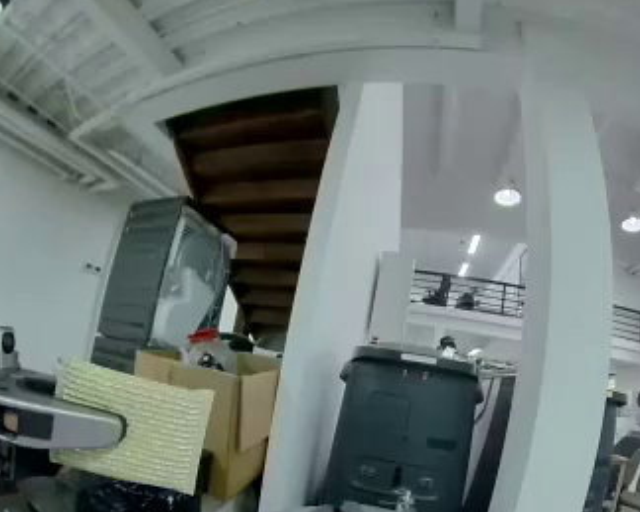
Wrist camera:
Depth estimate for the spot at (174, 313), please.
The camera is 64.8 inches from the spot at (174, 313).
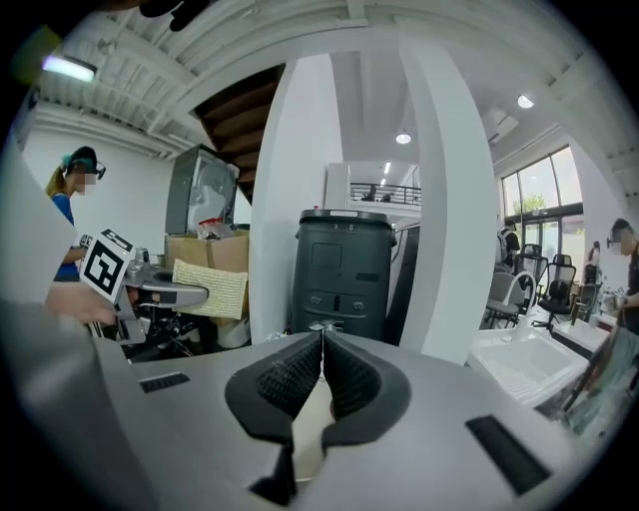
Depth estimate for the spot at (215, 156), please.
The camera is 48.9 inches from the spot at (215, 156).
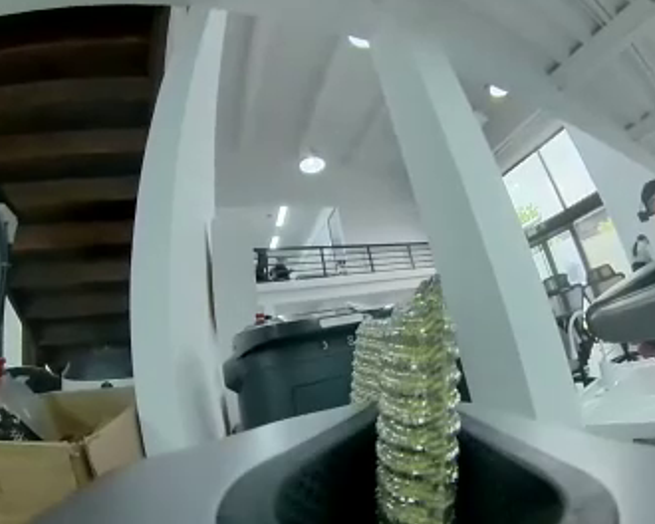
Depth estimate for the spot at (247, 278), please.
The camera is 80.9 inches from the spot at (247, 278).
